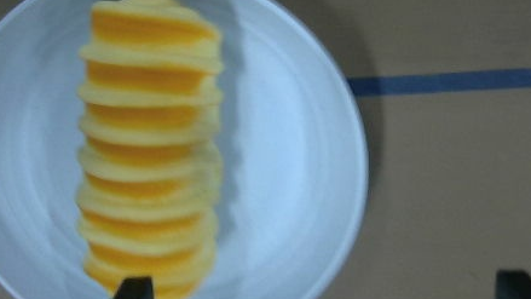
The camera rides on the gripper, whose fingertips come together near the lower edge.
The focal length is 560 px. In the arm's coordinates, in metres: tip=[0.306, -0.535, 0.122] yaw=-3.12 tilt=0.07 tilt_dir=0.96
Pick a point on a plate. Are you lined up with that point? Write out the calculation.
Plate: pixel (292, 141)
Going straight down, the gripper lands at: (313, 155)
Offset right in the image: about -0.011 m
Offset up in the image: about 0.007 m
Image right, in the arm's axes = (cos(yaw), sin(yaw)) = (cos(-3.12), sin(-3.12)) = (-1.000, -0.022)
Image up, in the arm's axes = (-sin(yaw), cos(yaw)) = (0.022, -1.000)
Move = offset right * image right + offset up * image up = -0.011 * (-1.000, -0.022) + 0.007 * (0.022, -1.000) = (0.011, -0.007) m
Target = tip + move = (0.306, -0.535) + (0.011, -0.007) = (0.317, -0.542) m
Distance to move = sqrt(0.011^2 + (-0.007)^2) = 0.013 m
Lined up (within 0.02 m)? 0.013 < 0.02, so yes
